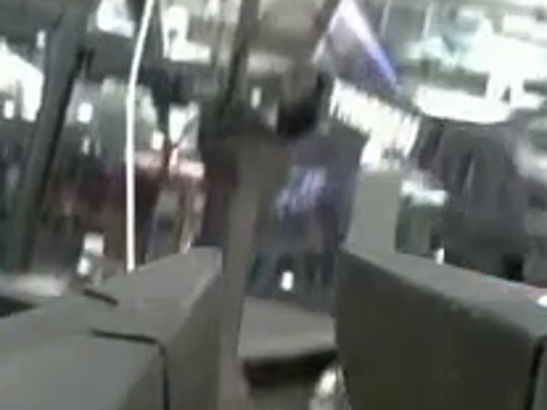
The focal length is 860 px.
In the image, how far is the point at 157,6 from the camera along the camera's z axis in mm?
3093

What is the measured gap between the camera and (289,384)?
1.415m

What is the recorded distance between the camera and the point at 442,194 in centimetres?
63.8

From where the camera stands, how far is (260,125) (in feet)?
2.497

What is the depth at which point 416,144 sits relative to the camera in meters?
0.667

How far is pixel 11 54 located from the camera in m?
3.139
